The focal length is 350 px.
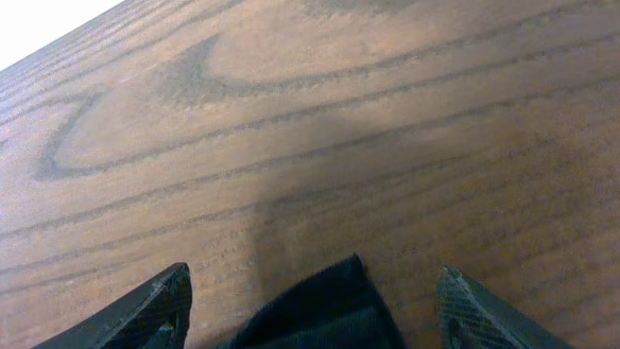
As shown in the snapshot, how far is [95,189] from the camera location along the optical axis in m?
0.164

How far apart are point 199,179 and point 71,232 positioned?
0.239 ft

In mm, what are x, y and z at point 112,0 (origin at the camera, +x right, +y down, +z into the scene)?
(-121, -106, 207)

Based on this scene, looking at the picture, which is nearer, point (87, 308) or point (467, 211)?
point (467, 211)

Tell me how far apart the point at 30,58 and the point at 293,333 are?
9.75 inches

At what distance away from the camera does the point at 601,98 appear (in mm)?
96

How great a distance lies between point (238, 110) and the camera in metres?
0.145

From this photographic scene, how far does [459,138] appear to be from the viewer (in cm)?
10.8

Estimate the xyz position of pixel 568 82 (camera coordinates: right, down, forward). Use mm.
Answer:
(77, -28, 101)

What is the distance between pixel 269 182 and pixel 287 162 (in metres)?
0.010

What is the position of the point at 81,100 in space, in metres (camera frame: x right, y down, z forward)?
(-0.126, -0.041, 0.189)

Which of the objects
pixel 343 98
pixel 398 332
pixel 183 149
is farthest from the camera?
pixel 183 149

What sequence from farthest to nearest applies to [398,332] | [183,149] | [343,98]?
[183,149]
[343,98]
[398,332]

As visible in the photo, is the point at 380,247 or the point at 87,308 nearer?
the point at 380,247

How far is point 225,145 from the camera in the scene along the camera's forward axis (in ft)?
0.466

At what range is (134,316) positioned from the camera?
69 mm

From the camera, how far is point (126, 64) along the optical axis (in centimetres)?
18.4

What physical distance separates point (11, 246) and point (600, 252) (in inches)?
9.52

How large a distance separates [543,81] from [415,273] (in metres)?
0.070

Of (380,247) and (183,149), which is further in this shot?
(183,149)

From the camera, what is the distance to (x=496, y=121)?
10.5 centimetres

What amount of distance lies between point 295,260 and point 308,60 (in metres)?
0.078

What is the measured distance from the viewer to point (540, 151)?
0.322 feet
